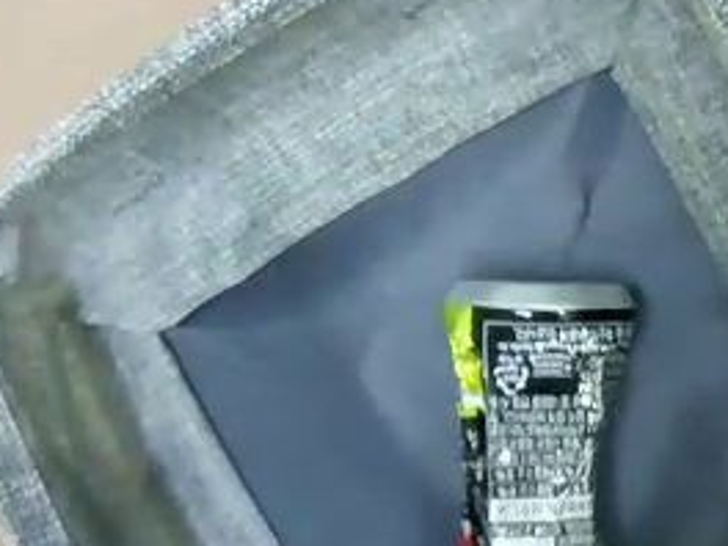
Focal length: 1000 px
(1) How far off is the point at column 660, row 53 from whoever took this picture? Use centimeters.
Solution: 25.5 centimeters
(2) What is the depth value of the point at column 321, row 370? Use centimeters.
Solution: 30.0 centimeters
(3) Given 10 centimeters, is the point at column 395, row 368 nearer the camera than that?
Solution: no
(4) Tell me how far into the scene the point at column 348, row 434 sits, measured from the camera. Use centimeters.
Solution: 29.9 centimeters
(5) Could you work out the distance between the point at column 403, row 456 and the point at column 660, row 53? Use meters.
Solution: 0.138 meters
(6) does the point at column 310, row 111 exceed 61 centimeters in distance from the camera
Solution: no
